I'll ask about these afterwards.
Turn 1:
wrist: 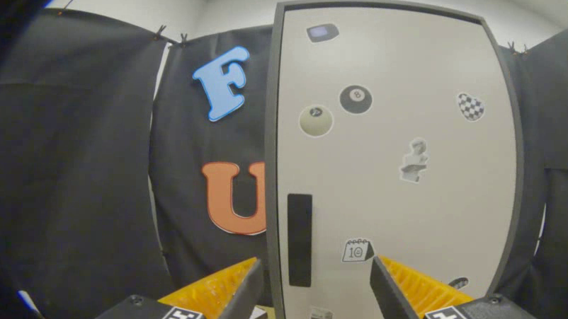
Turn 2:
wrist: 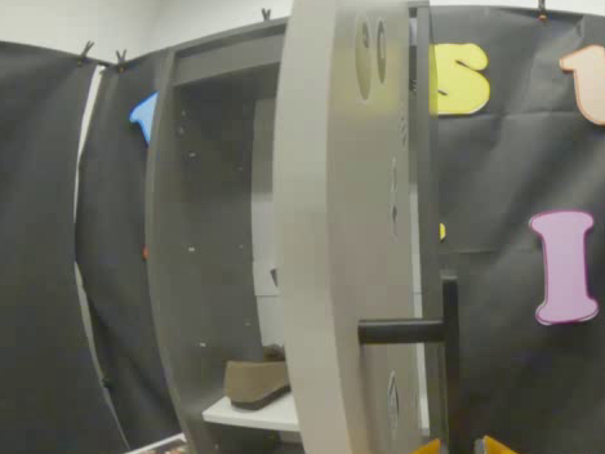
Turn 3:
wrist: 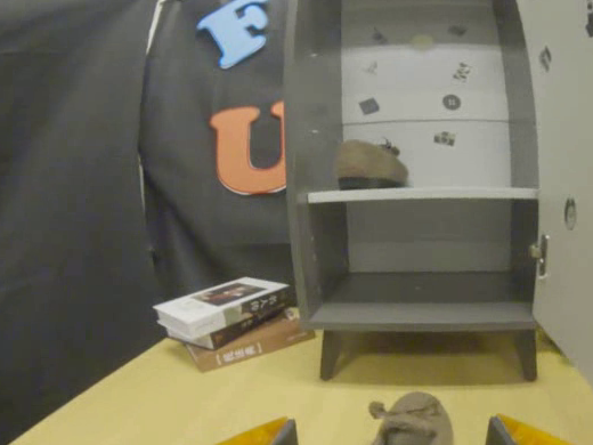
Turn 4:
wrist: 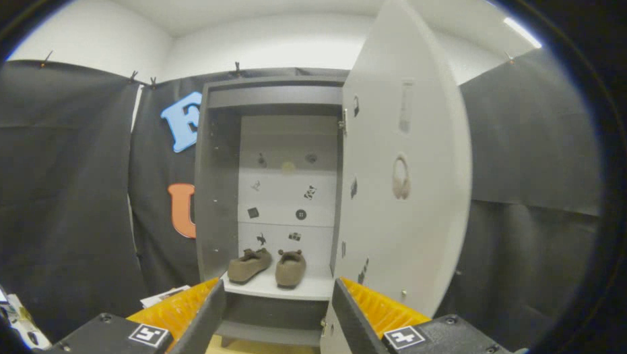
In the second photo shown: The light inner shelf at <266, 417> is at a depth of 53.9 centimetres.
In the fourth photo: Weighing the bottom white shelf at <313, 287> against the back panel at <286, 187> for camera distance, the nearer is the bottom white shelf.
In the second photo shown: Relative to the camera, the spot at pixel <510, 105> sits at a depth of 91.9 centimetres.
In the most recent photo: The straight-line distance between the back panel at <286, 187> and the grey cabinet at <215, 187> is 27.0 centimetres.
